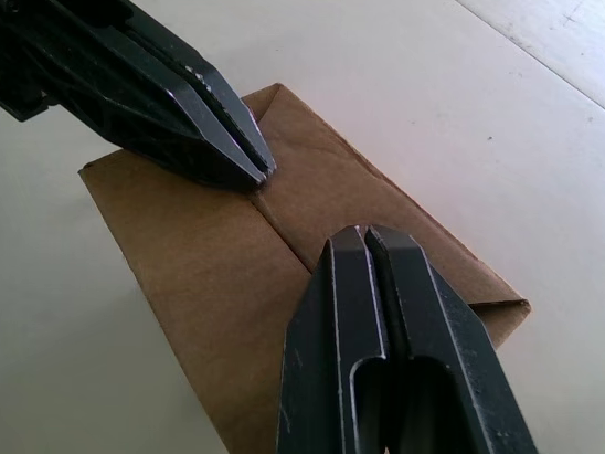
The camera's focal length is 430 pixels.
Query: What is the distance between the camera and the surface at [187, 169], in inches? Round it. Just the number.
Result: 4
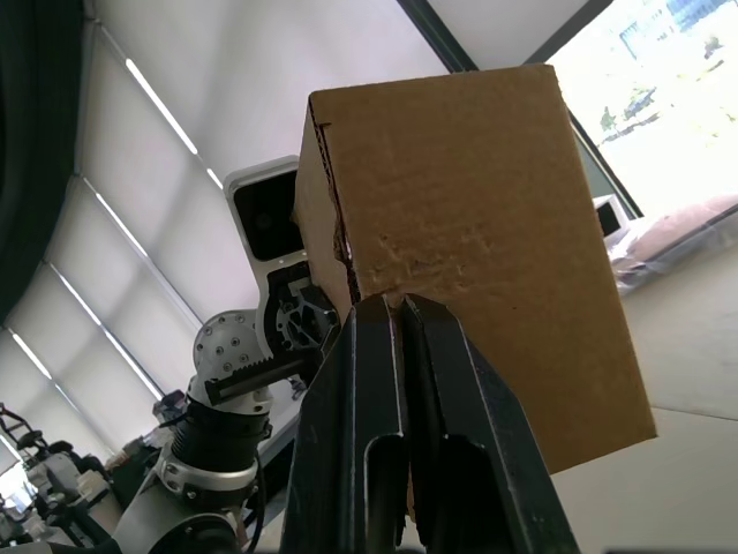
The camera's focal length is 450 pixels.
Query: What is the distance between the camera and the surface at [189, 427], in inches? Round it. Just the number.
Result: 11
